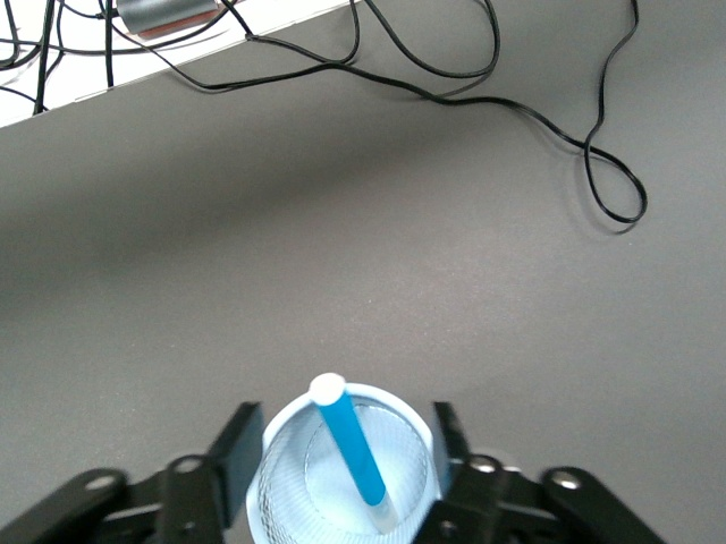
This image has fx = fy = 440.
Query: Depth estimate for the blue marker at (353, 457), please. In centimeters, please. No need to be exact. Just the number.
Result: 21
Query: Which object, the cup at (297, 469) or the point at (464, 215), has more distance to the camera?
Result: point at (464, 215)
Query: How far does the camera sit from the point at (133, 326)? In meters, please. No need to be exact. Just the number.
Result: 0.33
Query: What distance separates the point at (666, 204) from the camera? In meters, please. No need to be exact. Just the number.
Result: 0.34
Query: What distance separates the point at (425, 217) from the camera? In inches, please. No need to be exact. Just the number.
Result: 14
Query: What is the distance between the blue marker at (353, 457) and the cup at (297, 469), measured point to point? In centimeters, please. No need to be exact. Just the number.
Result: 6
